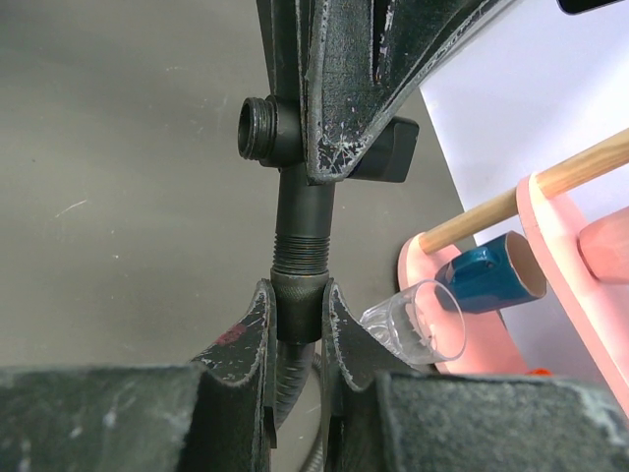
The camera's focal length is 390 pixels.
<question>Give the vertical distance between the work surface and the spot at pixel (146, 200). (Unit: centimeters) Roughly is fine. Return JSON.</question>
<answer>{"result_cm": 0}</answer>
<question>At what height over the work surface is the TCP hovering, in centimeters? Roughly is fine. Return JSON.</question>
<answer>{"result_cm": 20}</answer>
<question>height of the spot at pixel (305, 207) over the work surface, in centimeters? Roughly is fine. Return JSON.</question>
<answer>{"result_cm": 22}</answer>
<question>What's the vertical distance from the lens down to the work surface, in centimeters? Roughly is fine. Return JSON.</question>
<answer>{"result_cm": 31}</answer>
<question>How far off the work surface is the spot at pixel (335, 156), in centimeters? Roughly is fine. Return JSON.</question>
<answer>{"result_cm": 24}</answer>
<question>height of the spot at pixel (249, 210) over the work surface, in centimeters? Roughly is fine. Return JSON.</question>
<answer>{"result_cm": 0}</answer>
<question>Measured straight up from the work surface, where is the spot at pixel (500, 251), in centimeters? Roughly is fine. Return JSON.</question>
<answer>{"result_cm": 13}</answer>
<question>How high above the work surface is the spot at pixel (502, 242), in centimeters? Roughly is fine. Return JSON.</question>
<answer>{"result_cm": 14}</answer>
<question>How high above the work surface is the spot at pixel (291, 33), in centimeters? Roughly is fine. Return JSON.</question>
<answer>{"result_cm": 25}</answer>
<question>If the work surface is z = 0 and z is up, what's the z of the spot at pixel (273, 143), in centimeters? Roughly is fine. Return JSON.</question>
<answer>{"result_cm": 23}</answer>
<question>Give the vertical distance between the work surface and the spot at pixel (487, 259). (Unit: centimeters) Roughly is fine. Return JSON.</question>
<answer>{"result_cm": 13}</answer>
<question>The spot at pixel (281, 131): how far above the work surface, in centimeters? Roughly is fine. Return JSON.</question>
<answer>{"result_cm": 24}</answer>
